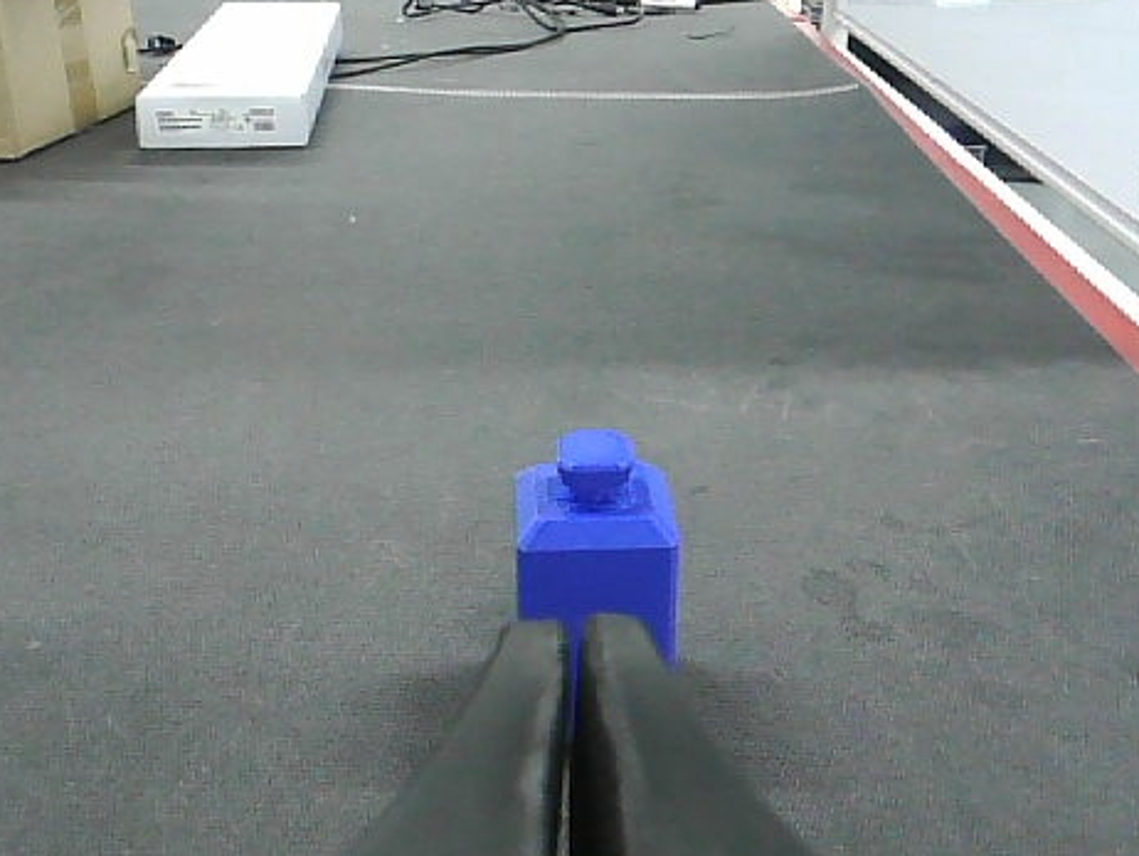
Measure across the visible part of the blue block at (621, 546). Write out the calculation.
Real size ≈ 4.6 cm
Edge pixels: (516, 546), (681, 546)
Apparent size = 681 − 516 = 165 px
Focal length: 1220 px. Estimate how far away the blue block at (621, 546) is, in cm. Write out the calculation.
Distance = focal length × real size / apparent size = 1220 × 4.6 / 165 = 34.0 cm
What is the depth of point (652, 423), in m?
0.568
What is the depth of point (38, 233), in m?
0.825
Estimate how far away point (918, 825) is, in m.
0.337
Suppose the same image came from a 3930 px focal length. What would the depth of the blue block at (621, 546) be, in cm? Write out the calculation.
Distance = focal length × real size / apparent size = 3930 × 4.6 / 165 = 109.6 cm
